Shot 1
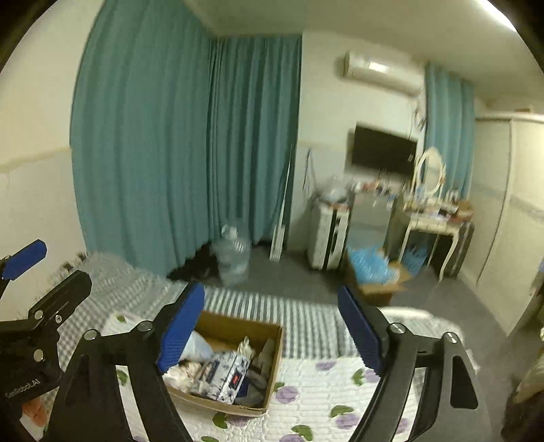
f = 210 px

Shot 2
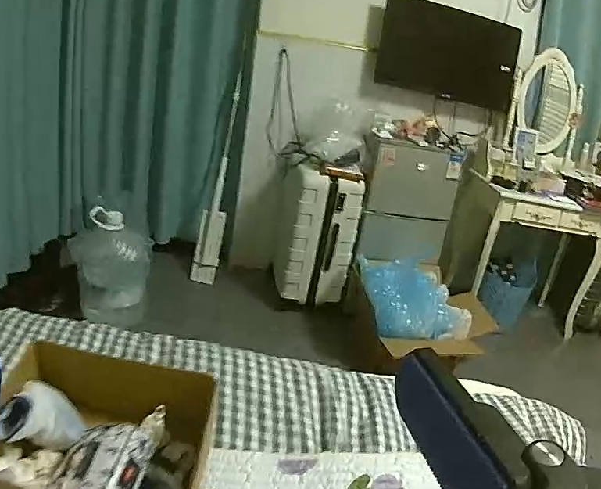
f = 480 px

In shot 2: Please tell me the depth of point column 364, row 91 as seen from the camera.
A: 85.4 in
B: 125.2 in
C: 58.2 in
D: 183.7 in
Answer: A
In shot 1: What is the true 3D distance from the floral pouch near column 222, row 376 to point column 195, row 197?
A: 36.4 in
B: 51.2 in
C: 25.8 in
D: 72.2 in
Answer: D
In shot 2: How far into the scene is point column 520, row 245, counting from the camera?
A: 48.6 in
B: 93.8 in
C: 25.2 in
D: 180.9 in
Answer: B
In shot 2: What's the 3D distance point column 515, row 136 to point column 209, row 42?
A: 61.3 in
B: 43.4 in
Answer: A
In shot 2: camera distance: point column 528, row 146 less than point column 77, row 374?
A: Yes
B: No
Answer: B
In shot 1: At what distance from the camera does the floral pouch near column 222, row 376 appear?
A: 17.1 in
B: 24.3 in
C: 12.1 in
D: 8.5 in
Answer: C
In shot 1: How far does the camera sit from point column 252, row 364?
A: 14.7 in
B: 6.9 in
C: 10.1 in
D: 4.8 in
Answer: A
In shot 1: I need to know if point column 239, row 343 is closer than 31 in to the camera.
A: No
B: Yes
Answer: B
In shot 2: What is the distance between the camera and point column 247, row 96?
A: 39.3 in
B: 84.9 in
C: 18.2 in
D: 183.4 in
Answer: B
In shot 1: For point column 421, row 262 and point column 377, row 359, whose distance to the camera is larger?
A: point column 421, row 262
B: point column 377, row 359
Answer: A
